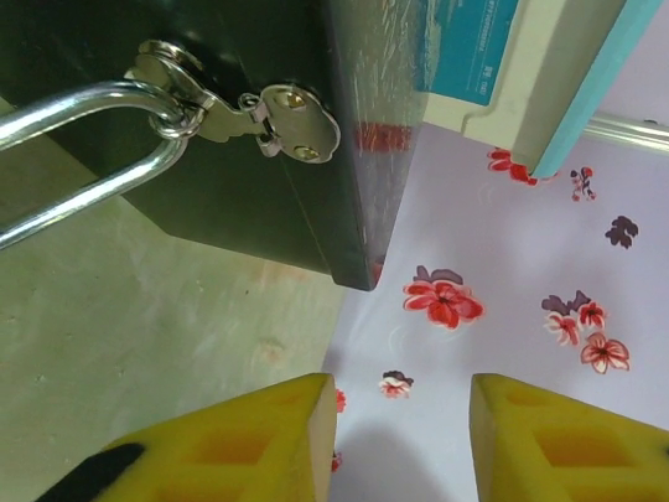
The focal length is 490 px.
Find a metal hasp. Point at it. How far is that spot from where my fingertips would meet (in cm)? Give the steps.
Where the fingertips would meet: pixel (401, 367), depth ≈ 9.5 cm
Metal hasp: pixel (288, 119), depth ≈ 8.1 cm
Forward = object depth - fingertip depth = 8.1 - 9.5 = -1.4 cm
Right of the fingertips ≈ -1.9 cm
Down from the fingertips ≈ -4.6 cm
Straight-line distance = √(forward² + right² + down²) = √((-1.4)² + (-1.9)² + (-4.6)²) = 5.2 cm
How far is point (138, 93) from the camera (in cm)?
7.5
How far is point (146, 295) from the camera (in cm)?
18.9
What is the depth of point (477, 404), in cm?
8.6
